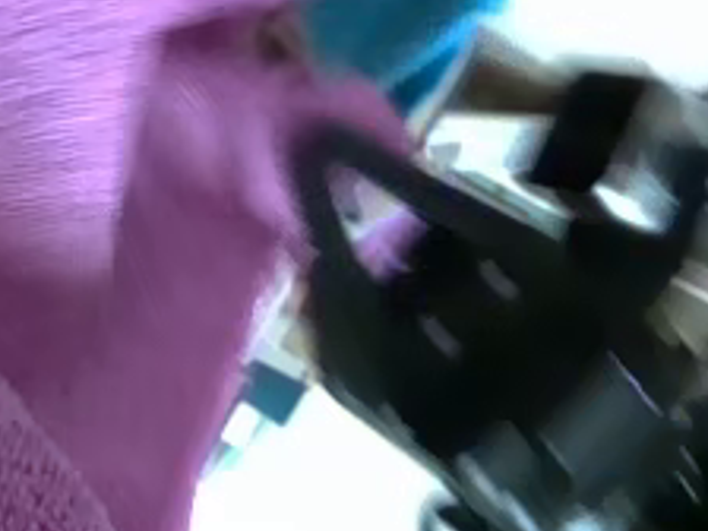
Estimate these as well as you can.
distance camera pixel column 703, row 159
[centimeters] Say it as you would aloud.
Answer:
thirty-one centimetres
Depth of pixel column 576, row 361 from the viewer? [centimeters] Say it as you would aloud.
Answer:
twenty-seven centimetres
Estimate how far from the lens pixel column 598, row 134 is. [centimeters] Say it as you would aloud.
Answer:
thirty-two centimetres
Tell me the distance from the camera to pixel column 463, row 396. [centimeters] Say it as you would aloud.
Answer:
twenty-seven centimetres
Camera distance of pixel column 30, row 263? [centimeters] Say it as you would aloud.
Answer:
seventeen centimetres
pixel column 621, row 7 vs pixel column 602, row 124, which is further away
Answer:
pixel column 621, row 7
What is the direct line distance between pixel column 30, row 263 and pixel column 703, row 159? [centimeters] Say it as you would aloud.
Answer:
twenty-one centimetres
